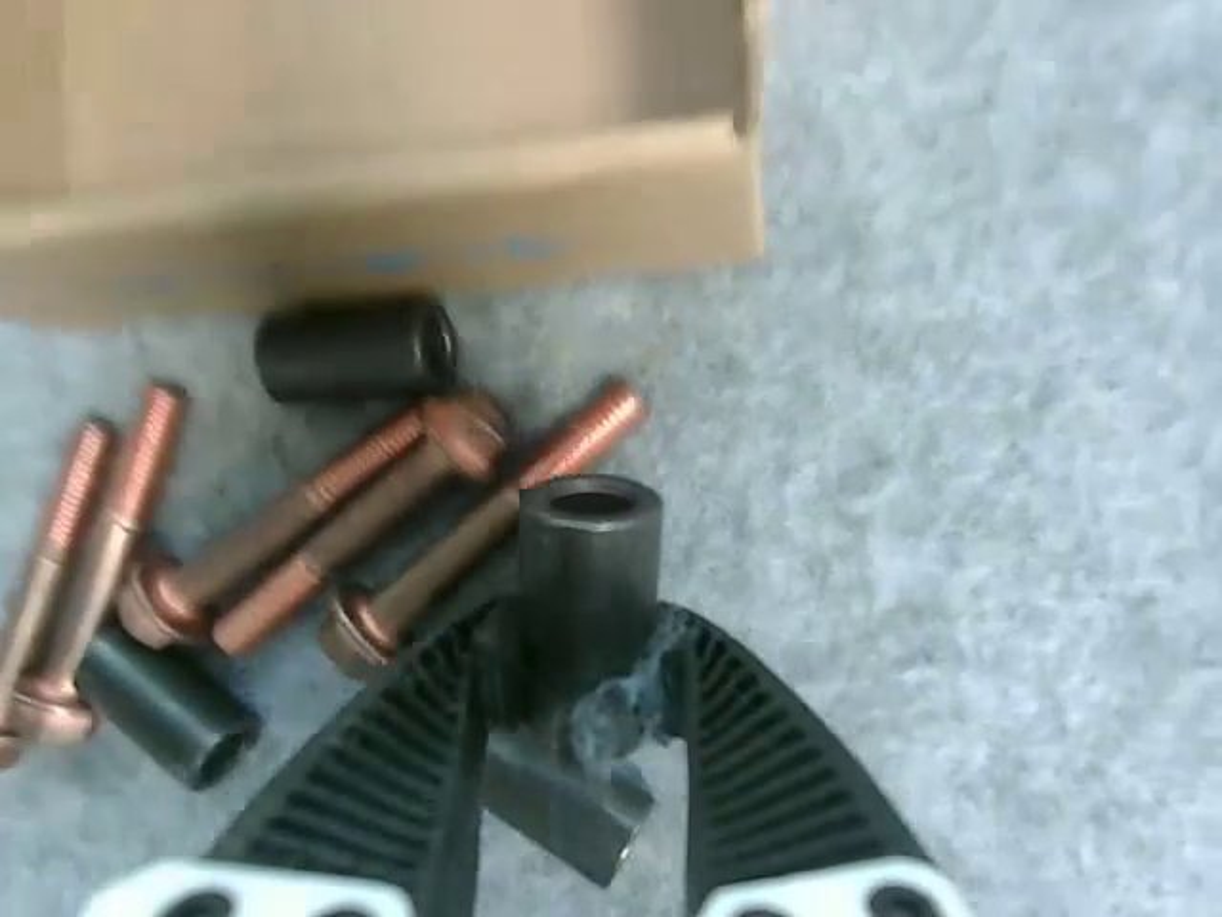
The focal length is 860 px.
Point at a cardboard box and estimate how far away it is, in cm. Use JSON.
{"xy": [218, 153], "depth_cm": 18.2}
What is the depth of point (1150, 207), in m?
0.146
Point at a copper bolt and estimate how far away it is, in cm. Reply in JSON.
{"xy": [363, 631], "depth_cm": 16.2}
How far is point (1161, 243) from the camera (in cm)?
14.5
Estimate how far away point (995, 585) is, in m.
0.149
